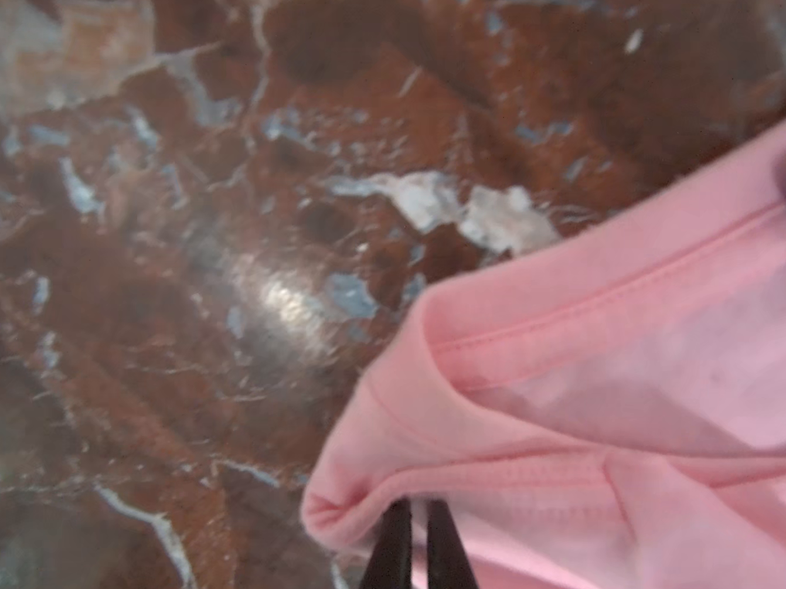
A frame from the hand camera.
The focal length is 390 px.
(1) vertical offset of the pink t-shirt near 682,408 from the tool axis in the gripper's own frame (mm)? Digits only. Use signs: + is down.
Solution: -32
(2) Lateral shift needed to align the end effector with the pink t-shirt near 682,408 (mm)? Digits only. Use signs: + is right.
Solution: 56
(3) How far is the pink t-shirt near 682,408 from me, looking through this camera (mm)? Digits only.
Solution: 81
